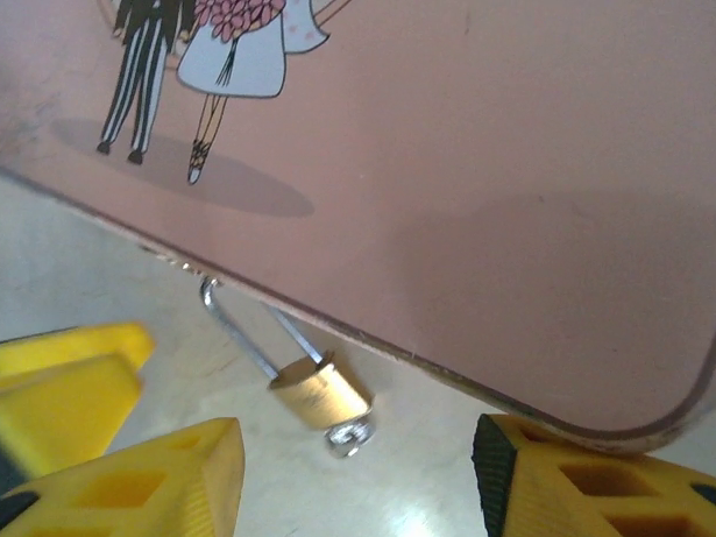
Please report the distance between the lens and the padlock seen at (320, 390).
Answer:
7.3 inches
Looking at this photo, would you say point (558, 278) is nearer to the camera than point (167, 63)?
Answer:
yes
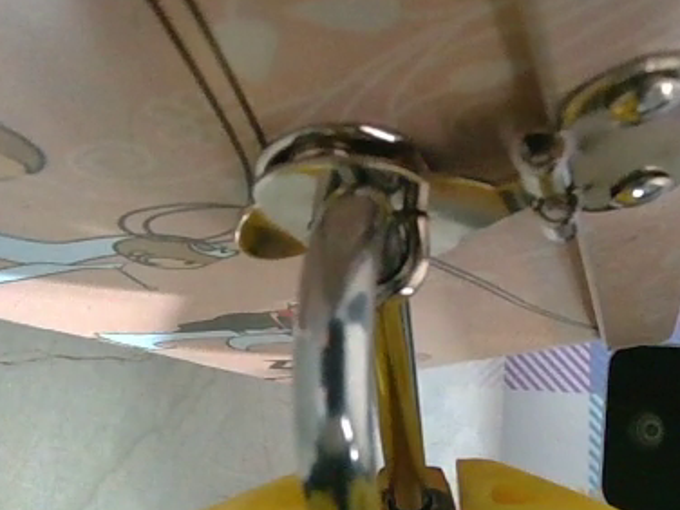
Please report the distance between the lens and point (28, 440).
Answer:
5.6 inches
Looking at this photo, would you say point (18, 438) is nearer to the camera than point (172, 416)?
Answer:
yes
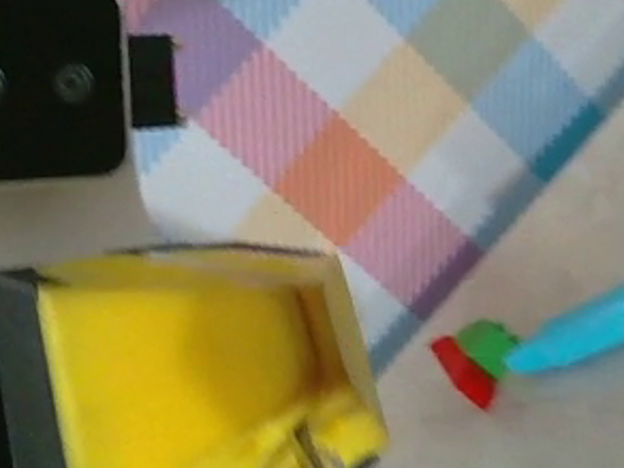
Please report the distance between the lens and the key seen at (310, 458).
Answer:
4.4 inches
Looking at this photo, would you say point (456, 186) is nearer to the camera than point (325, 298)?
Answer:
no
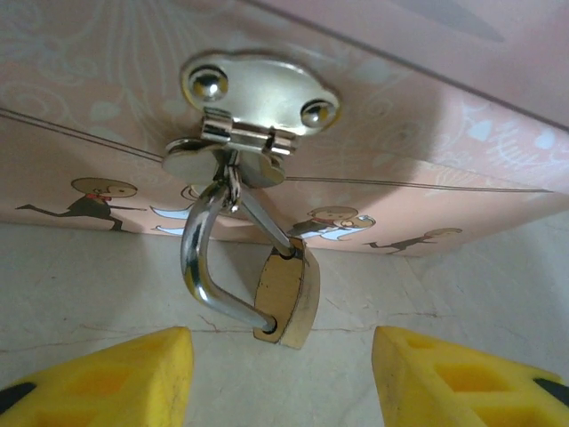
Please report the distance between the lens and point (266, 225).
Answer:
3.2 inches
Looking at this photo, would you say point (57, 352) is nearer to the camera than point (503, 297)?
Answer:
yes
